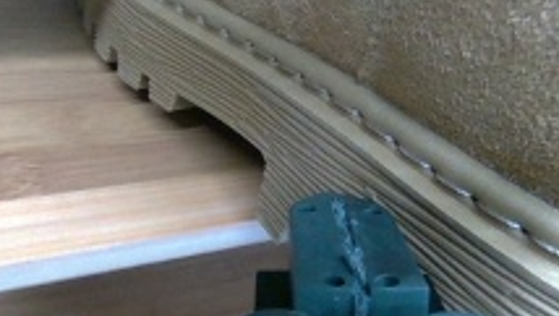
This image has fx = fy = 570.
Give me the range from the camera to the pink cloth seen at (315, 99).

not in the image

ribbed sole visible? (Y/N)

Y

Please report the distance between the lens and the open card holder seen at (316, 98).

no open card holder visible

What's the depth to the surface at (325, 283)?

3.2 inches

